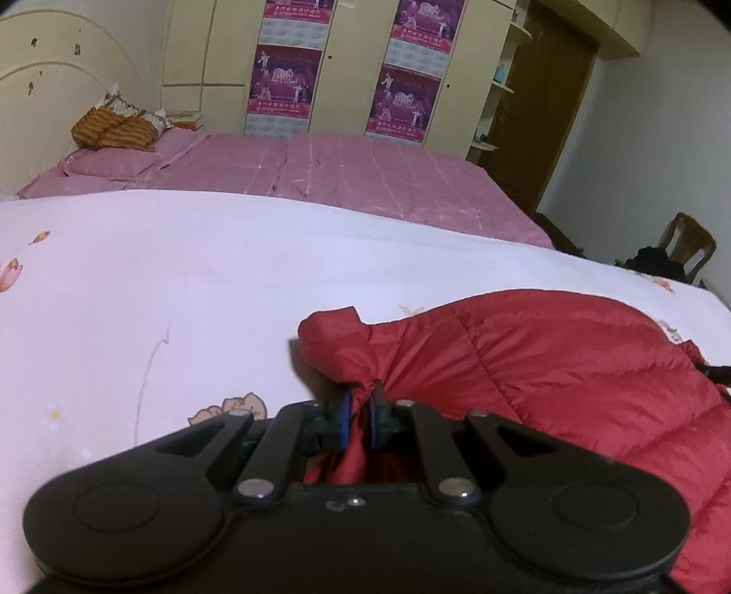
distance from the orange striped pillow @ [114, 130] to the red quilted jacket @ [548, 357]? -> 146.3 centimetres
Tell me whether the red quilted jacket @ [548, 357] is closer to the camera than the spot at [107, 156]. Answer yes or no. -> Yes
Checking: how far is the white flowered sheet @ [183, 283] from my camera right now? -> 17.7 centimetres
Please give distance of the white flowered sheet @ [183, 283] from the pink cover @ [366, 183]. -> 99.7 centimetres
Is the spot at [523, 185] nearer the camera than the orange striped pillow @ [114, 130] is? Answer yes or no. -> No
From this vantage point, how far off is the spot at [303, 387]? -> 14.8 centimetres
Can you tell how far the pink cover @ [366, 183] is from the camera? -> 108.2 centimetres
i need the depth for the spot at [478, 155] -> 243.6 centimetres
